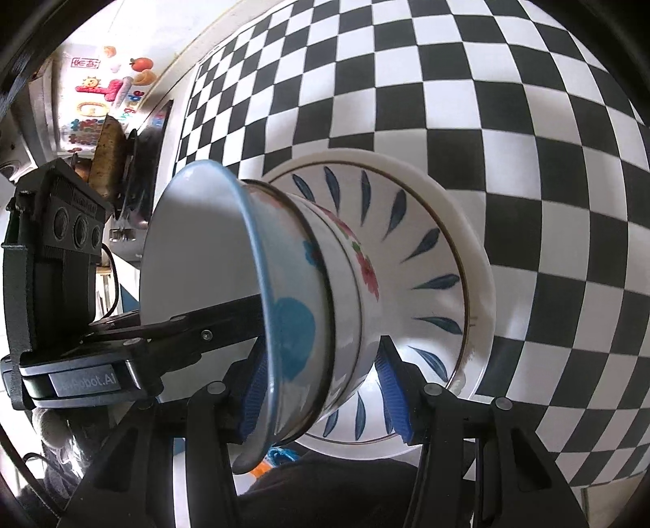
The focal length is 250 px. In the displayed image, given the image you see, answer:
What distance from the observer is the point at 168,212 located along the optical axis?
126 millimetres

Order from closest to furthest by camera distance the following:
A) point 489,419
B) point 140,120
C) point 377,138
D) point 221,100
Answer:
point 489,419
point 377,138
point 221,100
point 140,120

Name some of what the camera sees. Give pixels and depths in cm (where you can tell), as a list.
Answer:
- larger white plate [467,228]
- black-and-white checkered cloth [488,102]: 10.1 cm
- blue-rimmed white bowl [195,252]: 14.1 cm
- dark pan [130,168]: 36.4 cm
- floral bowl [354,284]
- leaf-patterned plate [406,228]

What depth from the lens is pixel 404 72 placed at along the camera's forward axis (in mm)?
126

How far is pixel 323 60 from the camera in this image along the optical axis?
160mm

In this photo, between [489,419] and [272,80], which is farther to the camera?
[272,80]

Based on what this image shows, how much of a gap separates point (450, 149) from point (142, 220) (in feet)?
1.90

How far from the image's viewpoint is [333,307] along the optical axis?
0.08 meters

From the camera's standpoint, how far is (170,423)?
0.199 feet

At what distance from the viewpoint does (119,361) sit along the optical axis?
68 mm

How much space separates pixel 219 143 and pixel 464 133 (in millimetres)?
258

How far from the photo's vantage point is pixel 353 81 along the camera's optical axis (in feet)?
0.49

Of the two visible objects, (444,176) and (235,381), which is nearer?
(235,381)

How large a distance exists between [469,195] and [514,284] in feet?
0.18

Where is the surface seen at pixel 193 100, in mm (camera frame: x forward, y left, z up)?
(301, 221, 295)

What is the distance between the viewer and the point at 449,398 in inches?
2.77

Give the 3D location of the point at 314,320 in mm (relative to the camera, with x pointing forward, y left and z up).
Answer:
(76, 3, -14)

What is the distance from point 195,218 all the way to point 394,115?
0.465 feet
